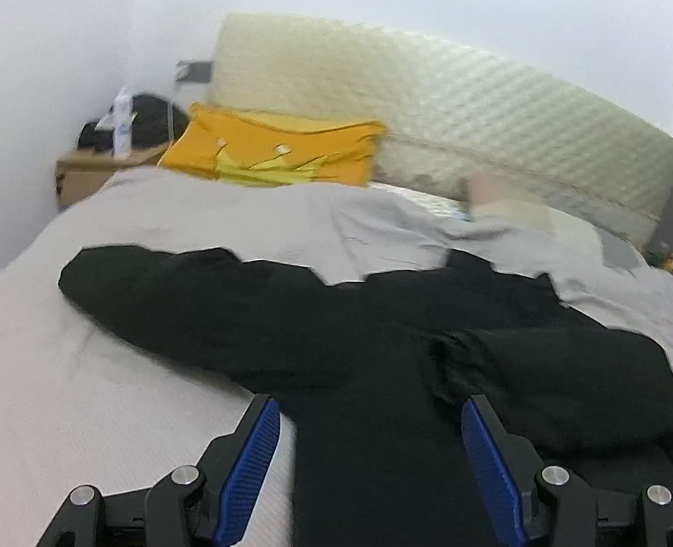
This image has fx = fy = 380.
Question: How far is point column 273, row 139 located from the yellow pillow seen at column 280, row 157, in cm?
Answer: 8.1cm

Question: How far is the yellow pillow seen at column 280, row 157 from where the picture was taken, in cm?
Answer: 100.6cm

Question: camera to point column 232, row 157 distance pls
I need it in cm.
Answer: 95.6cm

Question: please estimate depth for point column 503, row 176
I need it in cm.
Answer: 111.0cm

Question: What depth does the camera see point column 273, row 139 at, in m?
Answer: 1.040m

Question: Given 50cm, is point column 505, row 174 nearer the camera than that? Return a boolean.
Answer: False

